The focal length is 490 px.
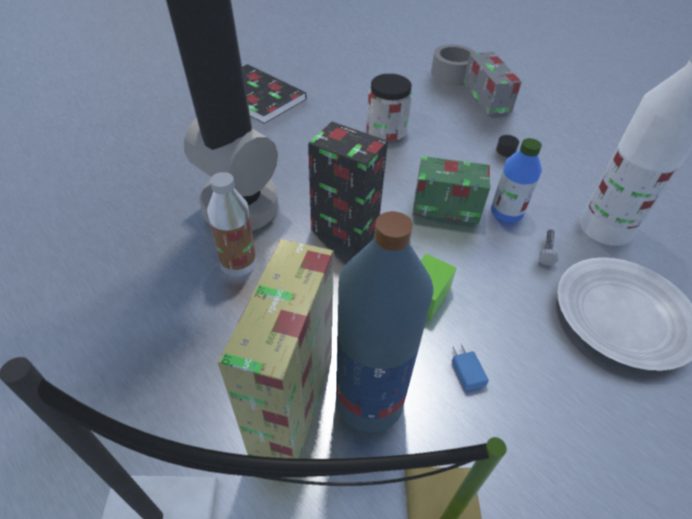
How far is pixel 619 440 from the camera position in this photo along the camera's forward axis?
1.986 feet

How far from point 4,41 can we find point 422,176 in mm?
1157

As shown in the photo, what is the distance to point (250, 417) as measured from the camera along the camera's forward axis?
487mm

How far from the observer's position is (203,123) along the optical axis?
69.4cm

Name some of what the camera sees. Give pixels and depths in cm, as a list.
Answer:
- bottle (518, 182): 79.2 cm
- box (492, 83): 103.7 cm
- book (269, 94): 107.6 cm

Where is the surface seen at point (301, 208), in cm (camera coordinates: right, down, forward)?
(-7.8, -9.0, 86.4)

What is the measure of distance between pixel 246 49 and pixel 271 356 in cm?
105.0

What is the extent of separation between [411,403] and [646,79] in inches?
41.83

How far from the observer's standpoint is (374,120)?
3.185 feet

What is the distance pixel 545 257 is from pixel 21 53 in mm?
1290

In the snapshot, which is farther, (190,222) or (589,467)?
(190,222)

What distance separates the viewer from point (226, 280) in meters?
0.752

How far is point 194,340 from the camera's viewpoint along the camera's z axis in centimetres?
68.0

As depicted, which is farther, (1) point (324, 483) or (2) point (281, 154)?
(2) point (281, 154)

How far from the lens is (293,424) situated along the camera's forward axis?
0.500 meters

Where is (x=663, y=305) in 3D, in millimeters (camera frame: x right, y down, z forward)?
(469, 68, 734)

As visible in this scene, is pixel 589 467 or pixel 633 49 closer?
pixel 589 467

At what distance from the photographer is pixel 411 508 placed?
53.3 cm
